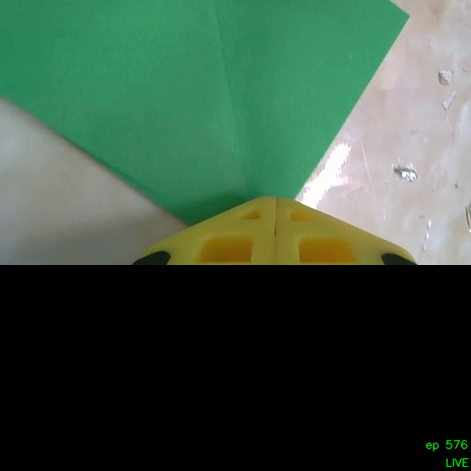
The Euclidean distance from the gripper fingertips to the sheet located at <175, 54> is 5 centimeters.
